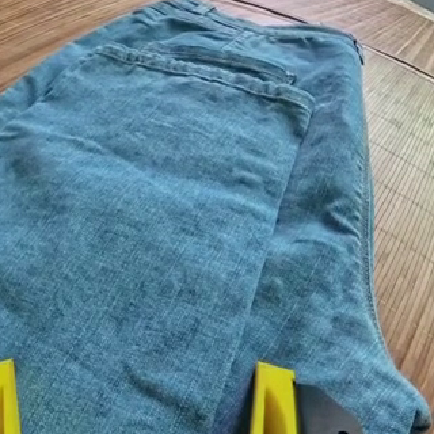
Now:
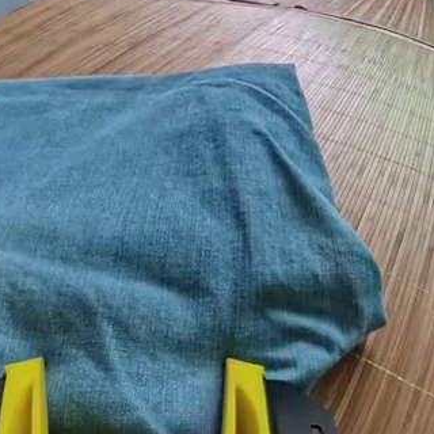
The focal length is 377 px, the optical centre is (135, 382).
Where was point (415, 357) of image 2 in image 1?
out of view
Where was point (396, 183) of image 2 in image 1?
out of view
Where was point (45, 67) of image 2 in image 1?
[45, 55]
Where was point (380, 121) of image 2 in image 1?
out of view
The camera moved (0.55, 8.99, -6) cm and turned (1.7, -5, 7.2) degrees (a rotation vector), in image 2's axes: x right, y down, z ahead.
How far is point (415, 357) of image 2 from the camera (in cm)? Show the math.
Match in image 1: out of view, so can't triangulate
Estimated depth ≈ 19.3 cm
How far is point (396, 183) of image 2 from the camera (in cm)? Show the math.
Match in image 1: out of view, so can't triangulate
Estimated depth ≈ 24.8 cm
